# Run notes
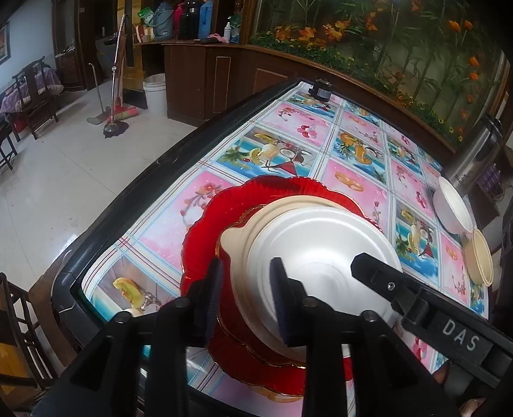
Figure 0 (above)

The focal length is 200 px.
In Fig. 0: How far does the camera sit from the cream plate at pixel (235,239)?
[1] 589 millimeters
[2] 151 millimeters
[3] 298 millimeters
[2] 151 millimeters
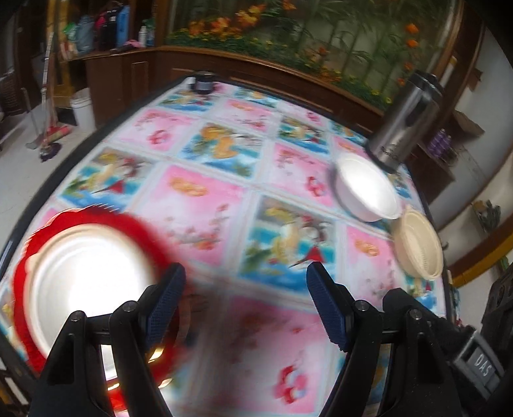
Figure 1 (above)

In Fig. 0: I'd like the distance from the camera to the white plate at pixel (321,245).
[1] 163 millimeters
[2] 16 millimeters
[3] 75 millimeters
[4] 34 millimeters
[1] 163 millimeters
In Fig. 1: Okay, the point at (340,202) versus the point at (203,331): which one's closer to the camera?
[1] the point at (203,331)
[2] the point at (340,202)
[1] the point at (203,331)
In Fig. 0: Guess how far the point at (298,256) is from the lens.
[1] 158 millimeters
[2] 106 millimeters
[1] 158 millimeters
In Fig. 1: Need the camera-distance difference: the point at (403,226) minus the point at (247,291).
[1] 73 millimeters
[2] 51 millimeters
[1] 73 millimeters
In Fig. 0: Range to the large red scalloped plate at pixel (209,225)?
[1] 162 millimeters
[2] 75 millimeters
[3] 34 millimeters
[1] 162 millimeters
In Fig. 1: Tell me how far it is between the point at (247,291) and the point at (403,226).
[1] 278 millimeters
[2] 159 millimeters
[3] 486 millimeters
[1] 278 millimeters
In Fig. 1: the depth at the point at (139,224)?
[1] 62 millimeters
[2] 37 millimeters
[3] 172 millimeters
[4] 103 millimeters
[3] 172 millimeters
